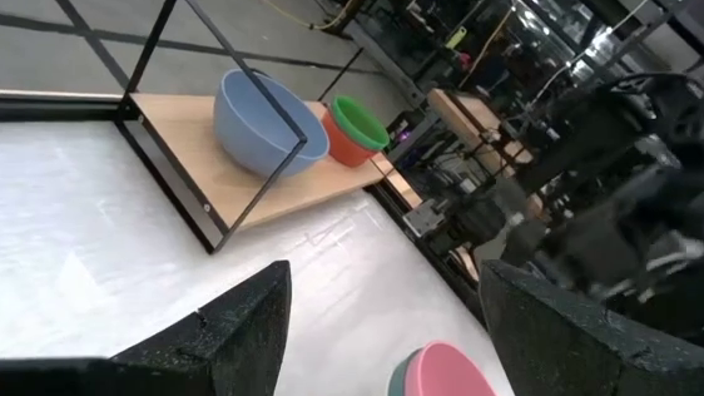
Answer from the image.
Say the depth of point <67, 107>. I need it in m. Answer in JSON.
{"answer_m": 0.421}
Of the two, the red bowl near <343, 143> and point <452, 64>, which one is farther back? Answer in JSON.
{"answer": "point <452, 64>"}
